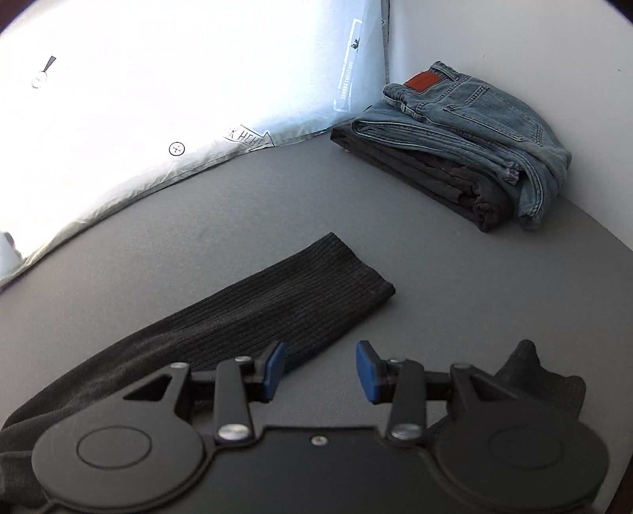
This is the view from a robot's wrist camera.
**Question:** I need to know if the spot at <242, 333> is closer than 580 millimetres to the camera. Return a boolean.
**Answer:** true

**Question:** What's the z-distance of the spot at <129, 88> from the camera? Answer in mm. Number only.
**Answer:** 309

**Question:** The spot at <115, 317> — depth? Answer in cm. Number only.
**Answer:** 25.4

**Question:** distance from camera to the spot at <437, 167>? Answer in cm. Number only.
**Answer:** 37.3

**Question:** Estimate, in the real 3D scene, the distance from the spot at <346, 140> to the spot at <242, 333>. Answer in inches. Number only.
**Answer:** 15.1

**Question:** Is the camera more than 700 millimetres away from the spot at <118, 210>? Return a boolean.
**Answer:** false

